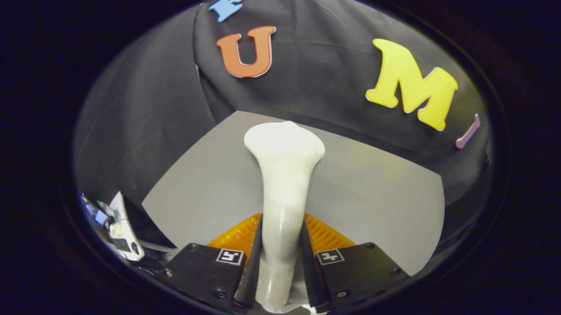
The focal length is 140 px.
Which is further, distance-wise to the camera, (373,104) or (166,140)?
(166,140)

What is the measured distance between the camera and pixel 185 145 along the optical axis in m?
0.700

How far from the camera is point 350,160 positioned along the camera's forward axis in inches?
9.27

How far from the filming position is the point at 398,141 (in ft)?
1.434

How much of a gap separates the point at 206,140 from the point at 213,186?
0.137 m

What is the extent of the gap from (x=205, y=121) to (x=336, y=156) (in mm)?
787

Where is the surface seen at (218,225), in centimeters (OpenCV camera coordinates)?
(-8.4, 9.5, 14.6)

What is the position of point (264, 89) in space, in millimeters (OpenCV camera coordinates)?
(-87, -347, 525)

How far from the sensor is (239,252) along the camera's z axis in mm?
66

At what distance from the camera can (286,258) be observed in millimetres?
101

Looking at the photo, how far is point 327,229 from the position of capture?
10.7 cm

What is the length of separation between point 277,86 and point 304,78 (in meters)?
0.122

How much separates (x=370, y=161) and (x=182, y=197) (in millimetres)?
336

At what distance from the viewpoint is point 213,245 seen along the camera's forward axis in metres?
0.074

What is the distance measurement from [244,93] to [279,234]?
0.659 meters

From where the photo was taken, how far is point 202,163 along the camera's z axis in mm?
221

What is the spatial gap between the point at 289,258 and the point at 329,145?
22.8cm

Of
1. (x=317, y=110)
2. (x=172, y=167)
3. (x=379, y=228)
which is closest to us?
(x=379, y=228)

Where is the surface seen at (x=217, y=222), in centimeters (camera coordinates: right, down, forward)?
(-8.6, 9.1, 14.9)

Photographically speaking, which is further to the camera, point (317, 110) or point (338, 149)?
point (317, 110)

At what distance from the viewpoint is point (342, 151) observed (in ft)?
0.826

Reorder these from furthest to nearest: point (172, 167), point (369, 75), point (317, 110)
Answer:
point (317, 110), point (369, 75), point (172, 167)

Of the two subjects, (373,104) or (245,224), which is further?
(373,104)
